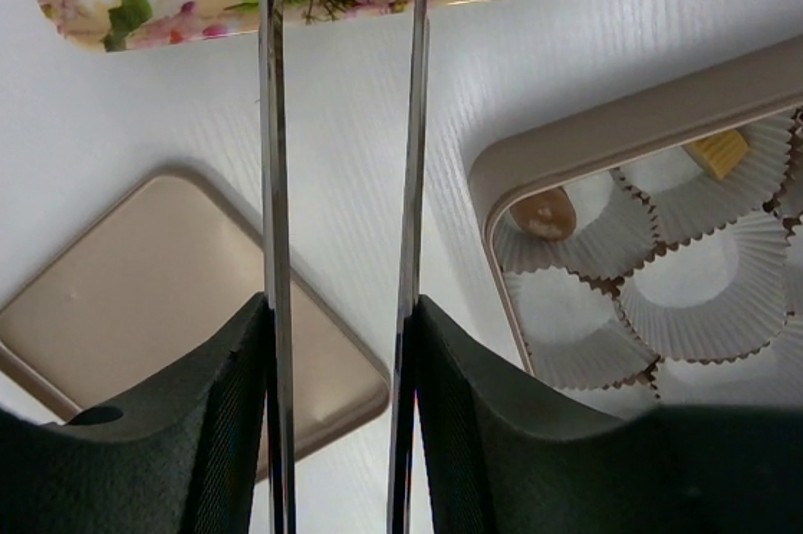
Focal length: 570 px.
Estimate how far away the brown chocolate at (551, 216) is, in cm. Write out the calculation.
Physical span ≈ 2.4 cm
Endpoints: (521, 228), (572, 208)
Span in pixels = √((572 - 521)² + (228 - 208)²) = 55 px
Depth = focal length · physical span / span in pixels = 570 · 2.4 / 55 = 24.9 cm
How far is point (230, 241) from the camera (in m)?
0.29
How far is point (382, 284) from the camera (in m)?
0.30
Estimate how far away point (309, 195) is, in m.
0.28
